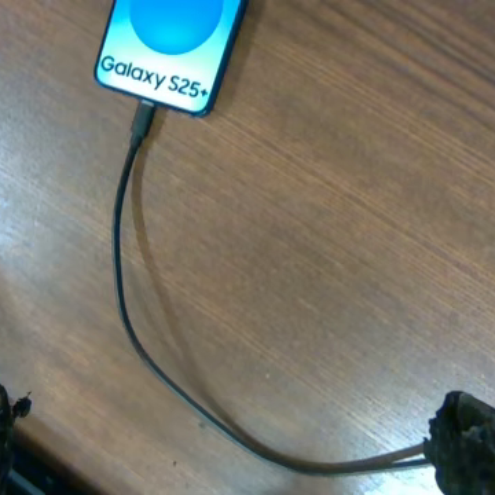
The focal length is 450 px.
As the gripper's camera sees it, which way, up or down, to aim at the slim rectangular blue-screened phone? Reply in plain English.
Up from the camera's view.

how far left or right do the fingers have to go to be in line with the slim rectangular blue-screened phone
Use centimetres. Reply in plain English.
Something like 3.4 cm to the left.

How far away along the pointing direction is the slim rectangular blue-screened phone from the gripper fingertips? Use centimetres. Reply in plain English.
I'd say 20.5 cm.

